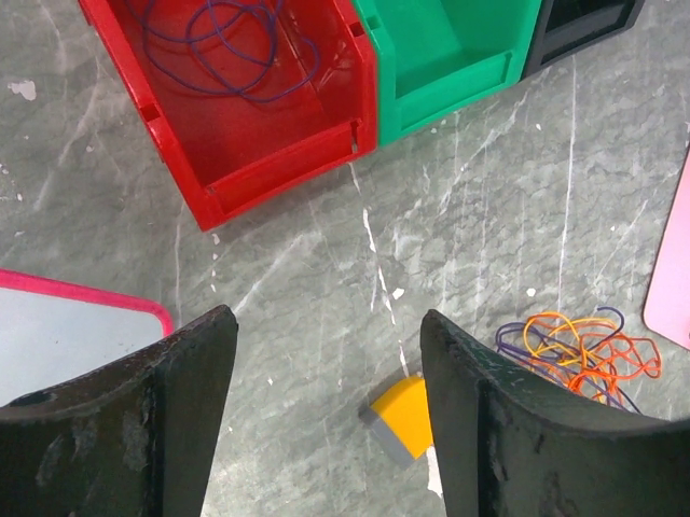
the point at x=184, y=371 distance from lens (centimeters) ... 10.2
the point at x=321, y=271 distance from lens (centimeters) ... 31.4
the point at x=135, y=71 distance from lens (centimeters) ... 21.1
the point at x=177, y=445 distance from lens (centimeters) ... 9.8
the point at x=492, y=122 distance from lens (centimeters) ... 35.6
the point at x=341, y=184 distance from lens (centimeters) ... 32.0
